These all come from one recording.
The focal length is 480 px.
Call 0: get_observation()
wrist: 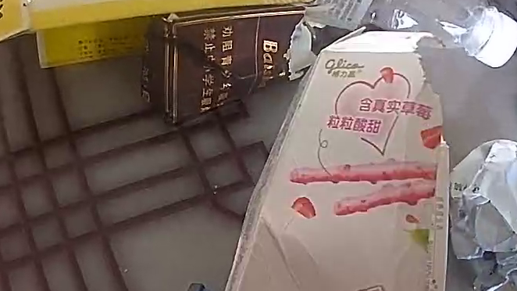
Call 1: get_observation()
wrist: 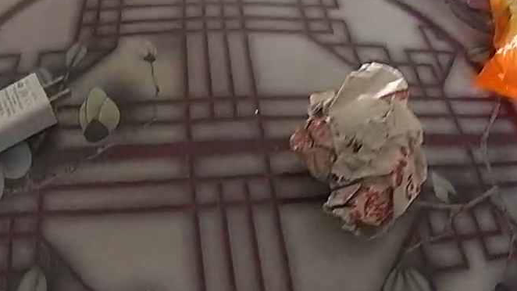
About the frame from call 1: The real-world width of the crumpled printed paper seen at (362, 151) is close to 6.0 cm.
